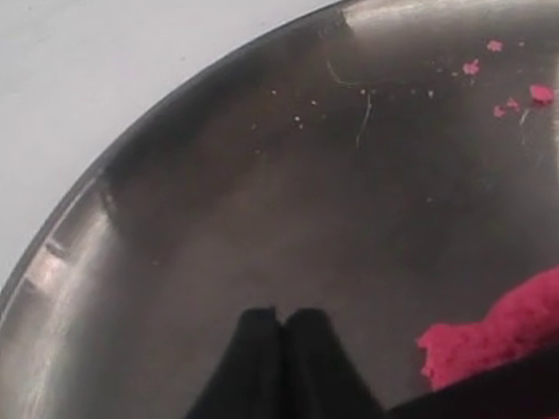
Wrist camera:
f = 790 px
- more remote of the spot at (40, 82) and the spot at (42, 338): spot at (40, 82)
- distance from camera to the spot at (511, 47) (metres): 0.217
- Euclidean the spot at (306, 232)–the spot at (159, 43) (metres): 0.096
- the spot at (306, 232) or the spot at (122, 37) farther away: spot at (122, 37)
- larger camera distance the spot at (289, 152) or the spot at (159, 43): spot at (159, 43)
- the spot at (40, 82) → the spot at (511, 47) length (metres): 0.143
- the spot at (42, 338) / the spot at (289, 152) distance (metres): 0.076
